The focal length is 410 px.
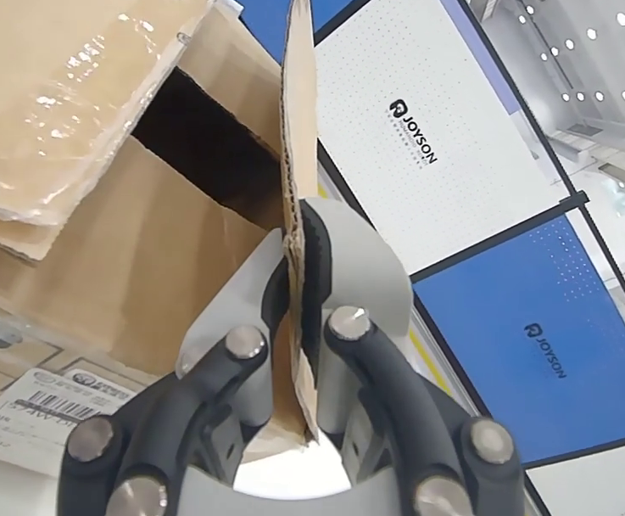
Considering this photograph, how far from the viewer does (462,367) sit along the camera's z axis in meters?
2.680

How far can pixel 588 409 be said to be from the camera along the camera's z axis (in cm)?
248.6

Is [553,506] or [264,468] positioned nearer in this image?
[264,468]

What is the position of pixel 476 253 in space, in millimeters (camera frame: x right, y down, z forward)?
(931, 11, 2396)

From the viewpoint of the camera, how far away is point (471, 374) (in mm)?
2676

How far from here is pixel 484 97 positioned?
81.38 inches

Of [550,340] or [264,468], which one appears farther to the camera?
[550,340]

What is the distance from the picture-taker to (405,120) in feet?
7.332

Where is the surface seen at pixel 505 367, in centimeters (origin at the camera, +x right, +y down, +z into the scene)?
(116.4, 69.8, 258.4)

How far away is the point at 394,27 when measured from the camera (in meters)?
2.066

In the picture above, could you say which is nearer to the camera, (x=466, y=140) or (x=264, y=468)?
(x=264, y=468)

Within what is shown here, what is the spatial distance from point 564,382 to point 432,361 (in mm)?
779

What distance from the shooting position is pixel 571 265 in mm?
2250

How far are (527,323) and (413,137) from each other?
4.156 feet

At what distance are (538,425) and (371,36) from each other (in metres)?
2.516

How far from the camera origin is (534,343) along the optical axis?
2471mm

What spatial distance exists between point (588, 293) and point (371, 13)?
6.318 feet
